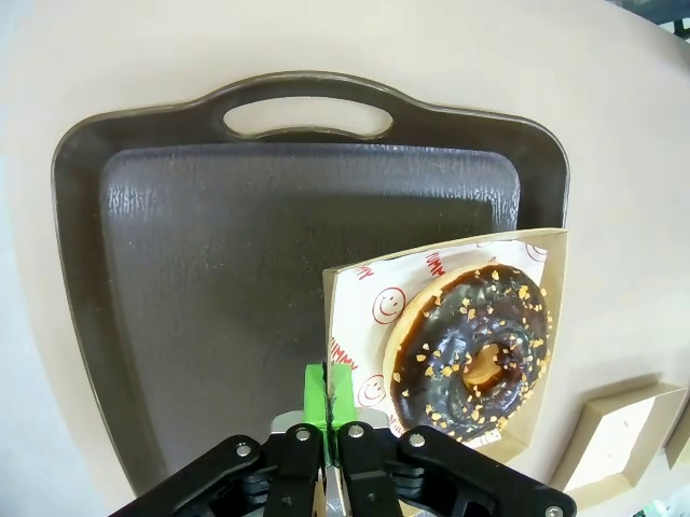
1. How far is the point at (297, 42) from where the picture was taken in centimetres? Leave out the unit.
19.0
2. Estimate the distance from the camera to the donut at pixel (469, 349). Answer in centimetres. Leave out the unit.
16.8
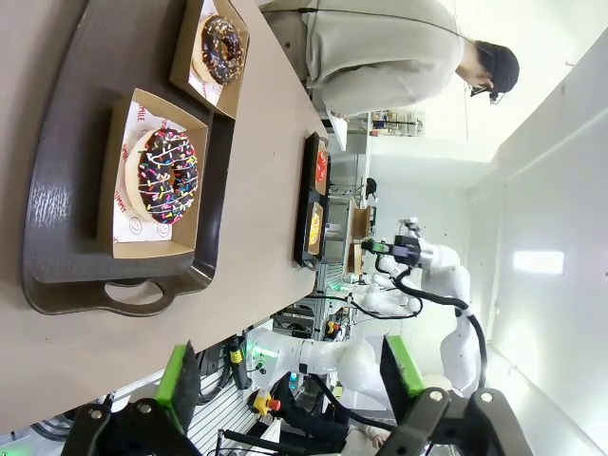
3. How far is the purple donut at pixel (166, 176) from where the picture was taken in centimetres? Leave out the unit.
30.3
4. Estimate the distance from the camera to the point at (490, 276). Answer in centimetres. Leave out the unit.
383.5
